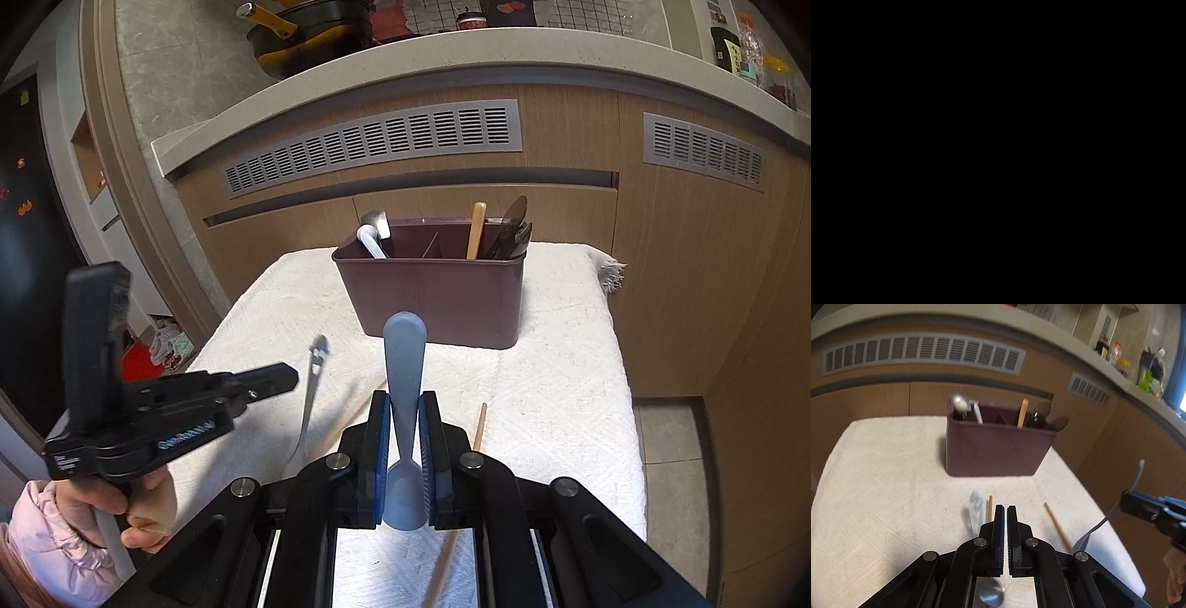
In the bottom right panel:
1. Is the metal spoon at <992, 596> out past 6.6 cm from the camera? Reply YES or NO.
YES.
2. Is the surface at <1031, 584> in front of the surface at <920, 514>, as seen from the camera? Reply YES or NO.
YES.
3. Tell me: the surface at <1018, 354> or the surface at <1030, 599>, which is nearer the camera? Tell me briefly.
It's the surface at <1030, 599>.
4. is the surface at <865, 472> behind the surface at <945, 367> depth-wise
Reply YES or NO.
NO.
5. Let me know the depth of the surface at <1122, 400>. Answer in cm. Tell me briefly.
58.4 cm or so.
